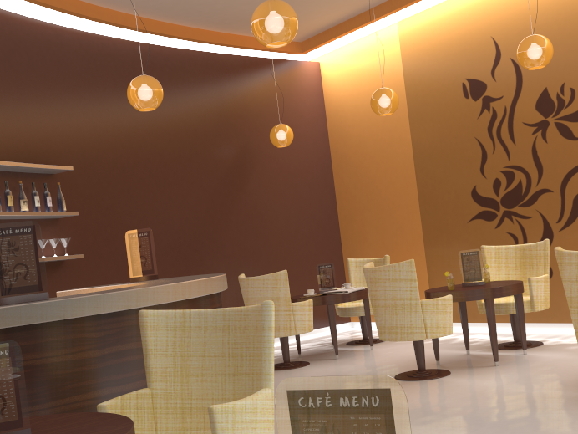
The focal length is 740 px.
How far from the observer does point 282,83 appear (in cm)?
1014

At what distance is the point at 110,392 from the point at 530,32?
6151mm

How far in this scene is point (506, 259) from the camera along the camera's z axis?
7722 mm

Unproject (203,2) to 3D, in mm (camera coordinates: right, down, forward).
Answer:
(-935, -2334, 8152)

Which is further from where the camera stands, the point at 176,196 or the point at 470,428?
the point at 176,196

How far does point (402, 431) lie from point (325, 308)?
9204 mm

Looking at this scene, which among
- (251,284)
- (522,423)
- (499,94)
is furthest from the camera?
(499,94)

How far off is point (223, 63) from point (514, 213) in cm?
403

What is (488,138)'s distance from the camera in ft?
27.7

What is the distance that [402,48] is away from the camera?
30.8ft

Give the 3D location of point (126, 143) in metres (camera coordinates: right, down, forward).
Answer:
(-1.81, -0.82, 8.26)

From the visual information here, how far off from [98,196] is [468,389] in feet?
14.2

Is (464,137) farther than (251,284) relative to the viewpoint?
Yes

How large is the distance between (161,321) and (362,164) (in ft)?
23.1

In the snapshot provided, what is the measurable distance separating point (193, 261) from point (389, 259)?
234 cm

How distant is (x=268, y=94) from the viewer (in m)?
9.96

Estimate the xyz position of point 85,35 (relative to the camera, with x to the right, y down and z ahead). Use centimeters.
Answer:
(-218, -194, 798)

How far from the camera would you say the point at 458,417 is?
4.78 meters

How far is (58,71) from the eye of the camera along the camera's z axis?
759 cm

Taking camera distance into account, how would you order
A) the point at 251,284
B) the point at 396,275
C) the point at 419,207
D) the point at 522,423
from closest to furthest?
the point at 522,423 < the point at 396,275 < the point at 251,284 < the point at 419,207

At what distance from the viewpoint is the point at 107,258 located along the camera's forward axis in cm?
781

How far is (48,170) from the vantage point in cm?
705

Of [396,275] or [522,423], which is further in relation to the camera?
[396,275]
